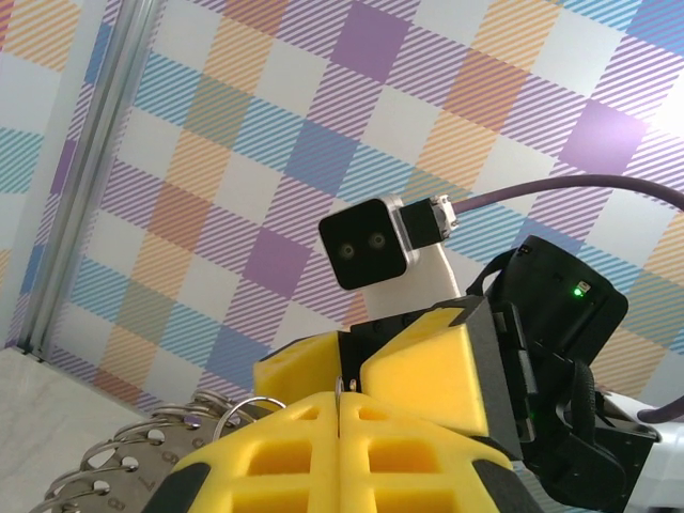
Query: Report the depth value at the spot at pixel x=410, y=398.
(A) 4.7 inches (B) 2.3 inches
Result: (A) 4.7 inches
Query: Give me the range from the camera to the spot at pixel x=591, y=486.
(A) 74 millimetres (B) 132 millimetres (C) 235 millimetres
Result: (C) 235 millimetres
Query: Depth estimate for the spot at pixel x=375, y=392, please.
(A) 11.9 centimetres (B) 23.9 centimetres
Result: (A) 11.9 centimetres
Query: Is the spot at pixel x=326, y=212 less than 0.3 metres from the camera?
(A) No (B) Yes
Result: (A) No
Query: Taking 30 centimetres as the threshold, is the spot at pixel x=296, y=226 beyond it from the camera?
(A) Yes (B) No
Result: (A) Yes
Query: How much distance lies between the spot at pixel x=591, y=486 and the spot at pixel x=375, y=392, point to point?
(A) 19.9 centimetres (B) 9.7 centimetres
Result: (A) 19.9 centimetres
